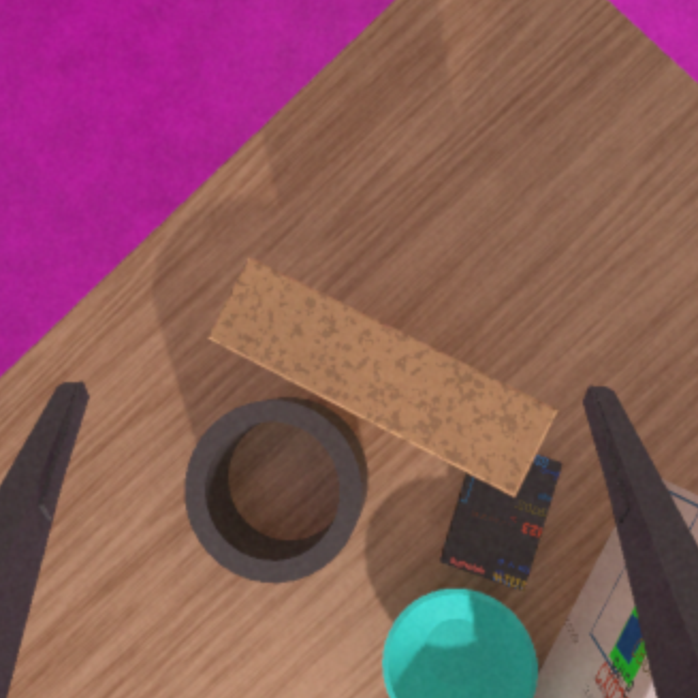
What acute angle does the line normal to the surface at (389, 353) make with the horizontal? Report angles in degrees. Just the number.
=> 90
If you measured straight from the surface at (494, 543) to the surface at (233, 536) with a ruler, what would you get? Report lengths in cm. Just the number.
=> 15
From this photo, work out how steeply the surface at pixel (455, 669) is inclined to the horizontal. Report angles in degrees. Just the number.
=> 0
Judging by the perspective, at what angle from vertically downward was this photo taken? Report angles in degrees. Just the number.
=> 6
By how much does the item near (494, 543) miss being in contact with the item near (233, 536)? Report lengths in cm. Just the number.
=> 5
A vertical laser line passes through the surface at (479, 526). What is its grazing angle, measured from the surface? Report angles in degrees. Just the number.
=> 90
